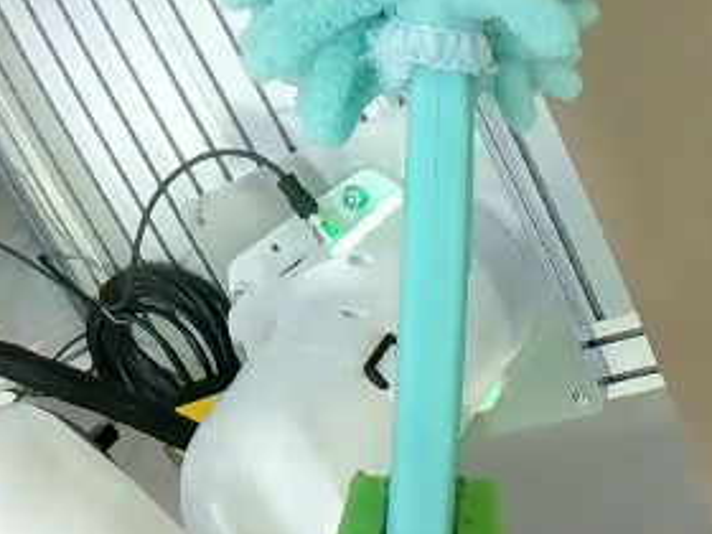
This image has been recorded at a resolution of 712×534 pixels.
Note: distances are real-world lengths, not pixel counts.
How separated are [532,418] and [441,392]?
1.672ft

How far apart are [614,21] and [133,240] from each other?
17.87 inches

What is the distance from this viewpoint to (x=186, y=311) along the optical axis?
0.696m

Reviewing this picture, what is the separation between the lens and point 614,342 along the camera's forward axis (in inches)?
23.21

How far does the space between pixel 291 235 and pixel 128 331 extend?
208mm

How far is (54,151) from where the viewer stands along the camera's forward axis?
2.283 ft

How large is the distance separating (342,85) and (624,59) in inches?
9.77

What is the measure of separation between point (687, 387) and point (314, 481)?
7.08 inches

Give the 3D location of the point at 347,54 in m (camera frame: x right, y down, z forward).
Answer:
(-0.001, -0.033, 0.141)

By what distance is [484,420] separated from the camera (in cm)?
63.8

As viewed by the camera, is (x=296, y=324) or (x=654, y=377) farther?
(x=654, y=377)

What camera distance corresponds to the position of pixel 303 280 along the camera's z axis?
51.9 cm

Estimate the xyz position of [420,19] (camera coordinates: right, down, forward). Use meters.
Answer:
(0.009, -0.036, 0.130)

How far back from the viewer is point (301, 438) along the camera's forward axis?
401mm

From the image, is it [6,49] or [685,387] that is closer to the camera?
[685,387]

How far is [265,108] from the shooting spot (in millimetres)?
596

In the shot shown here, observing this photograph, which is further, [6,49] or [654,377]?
[6,49]

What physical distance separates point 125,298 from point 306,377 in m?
0.330

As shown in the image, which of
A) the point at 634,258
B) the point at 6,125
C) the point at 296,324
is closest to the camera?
the point at 634,258

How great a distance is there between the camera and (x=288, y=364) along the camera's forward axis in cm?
44.5

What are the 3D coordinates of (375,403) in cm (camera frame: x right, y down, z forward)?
(0.9, 6.4, 43.3)

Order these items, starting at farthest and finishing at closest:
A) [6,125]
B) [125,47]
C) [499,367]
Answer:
[6,125], [125,47], [499,367]

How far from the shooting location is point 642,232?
0.388 m
